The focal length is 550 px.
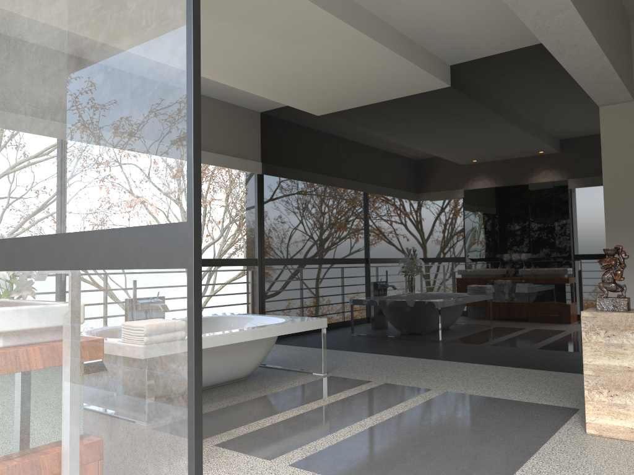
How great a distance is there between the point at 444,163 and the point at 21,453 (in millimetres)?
4442

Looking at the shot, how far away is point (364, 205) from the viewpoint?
617cm

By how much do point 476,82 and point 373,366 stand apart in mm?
2971

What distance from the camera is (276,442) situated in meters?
3.08

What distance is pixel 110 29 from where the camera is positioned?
147 inches

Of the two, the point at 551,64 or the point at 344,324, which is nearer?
the point at 551,64

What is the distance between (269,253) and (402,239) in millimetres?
1917

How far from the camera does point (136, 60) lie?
3674 mm

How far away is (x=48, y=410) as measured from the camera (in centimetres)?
252

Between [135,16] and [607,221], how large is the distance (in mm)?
4100

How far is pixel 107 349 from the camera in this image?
2251mm

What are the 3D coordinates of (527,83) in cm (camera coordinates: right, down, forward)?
(197, -139, 513)

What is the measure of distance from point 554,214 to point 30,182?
4.52 m

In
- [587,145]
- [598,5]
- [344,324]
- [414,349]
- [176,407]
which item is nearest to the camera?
[176,407]

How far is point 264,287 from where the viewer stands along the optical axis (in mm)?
7045

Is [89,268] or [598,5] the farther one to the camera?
[598,5]

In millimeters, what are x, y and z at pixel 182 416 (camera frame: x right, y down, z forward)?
(-545, 748, 2223)

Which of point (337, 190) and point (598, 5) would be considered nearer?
point (598, 5)

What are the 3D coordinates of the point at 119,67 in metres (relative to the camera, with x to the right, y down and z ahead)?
(-1.35, -1.13, 3.76)

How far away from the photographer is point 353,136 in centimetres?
629

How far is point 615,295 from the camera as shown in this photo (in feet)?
15.2

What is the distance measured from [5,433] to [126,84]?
2.26 metres

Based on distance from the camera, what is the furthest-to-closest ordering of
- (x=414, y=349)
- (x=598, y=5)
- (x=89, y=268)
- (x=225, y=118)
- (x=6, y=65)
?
(x=225, y=118) → (x=414, y=349) → (x=6, y=65) → (x=598, y=5) → (x=89, y=268)
